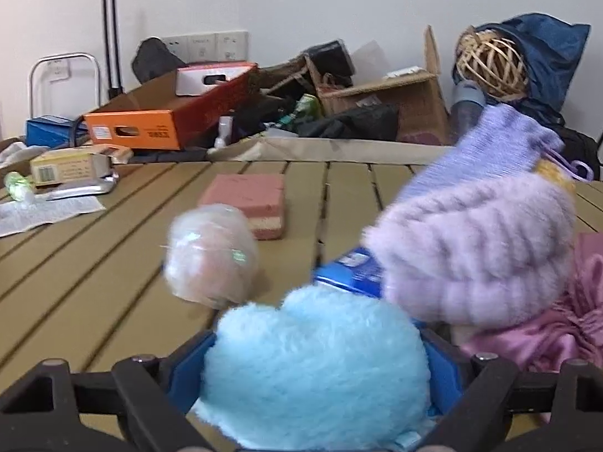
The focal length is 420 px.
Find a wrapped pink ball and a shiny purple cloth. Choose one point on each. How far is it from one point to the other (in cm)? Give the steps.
Wrapped pink ball: at (211, 253), depth ≈ 23.4 cm
Shiny purple cloth: at (591, 308), depth ≈ 18.2 cm
Offset in the image plane ≈ 20.8 cm
Depth offset = 23.4 − 18.2 = 5.2 cm
Straight-line distance = √(offset in the image plane² + depth offset²) = √(20.8² + 5.2²) = 21.4 cm
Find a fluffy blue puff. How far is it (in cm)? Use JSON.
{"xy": [314, 375], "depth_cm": 11.1}
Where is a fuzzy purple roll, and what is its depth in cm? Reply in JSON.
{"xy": [475, 247], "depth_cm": 16.1}
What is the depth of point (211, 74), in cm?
92.4
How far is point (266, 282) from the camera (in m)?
0.289
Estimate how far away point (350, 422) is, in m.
0.107
